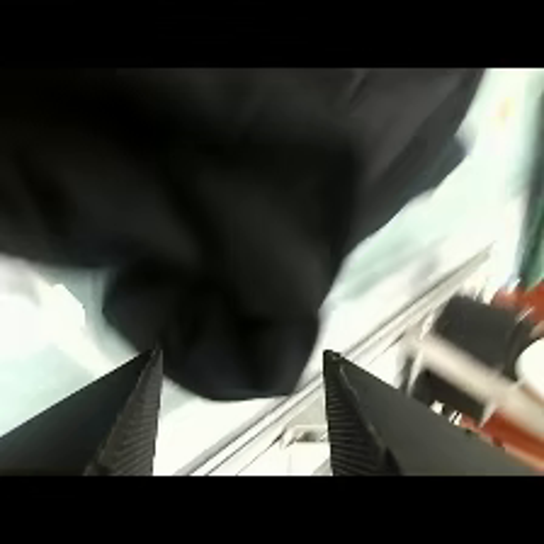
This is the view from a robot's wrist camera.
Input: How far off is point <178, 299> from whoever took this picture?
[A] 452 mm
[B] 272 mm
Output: B
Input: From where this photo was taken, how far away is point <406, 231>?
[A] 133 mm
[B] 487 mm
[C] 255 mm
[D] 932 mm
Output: B
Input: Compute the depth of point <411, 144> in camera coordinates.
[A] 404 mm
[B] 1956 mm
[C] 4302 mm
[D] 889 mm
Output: A
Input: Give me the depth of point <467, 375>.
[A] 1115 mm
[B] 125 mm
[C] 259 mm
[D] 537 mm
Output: D
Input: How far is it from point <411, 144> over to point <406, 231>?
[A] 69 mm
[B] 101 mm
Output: B
